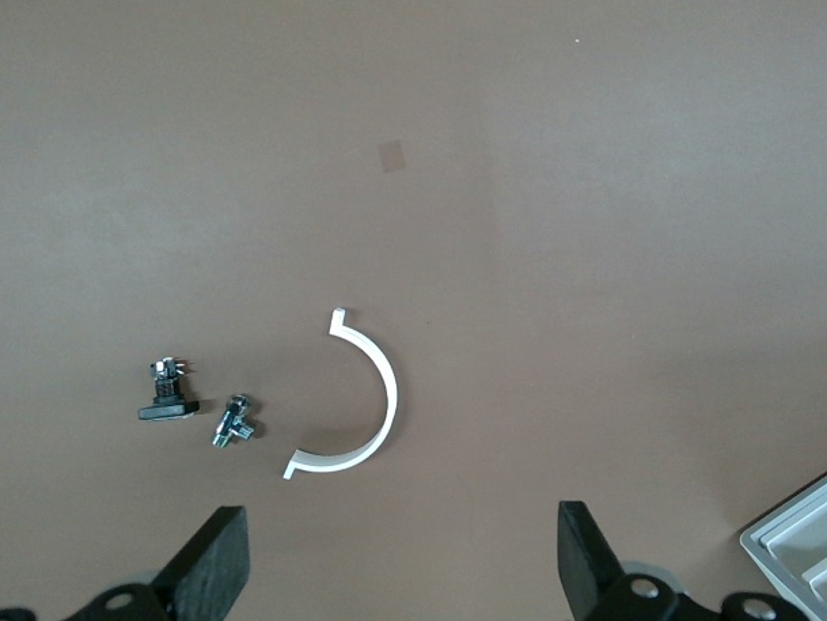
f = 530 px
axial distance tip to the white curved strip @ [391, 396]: 38 centimetres
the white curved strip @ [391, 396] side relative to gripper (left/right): left
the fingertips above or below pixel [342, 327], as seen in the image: below
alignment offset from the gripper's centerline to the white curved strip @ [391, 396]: left 4 centimetres, down 5 centimetres
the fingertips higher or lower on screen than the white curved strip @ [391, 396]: lower
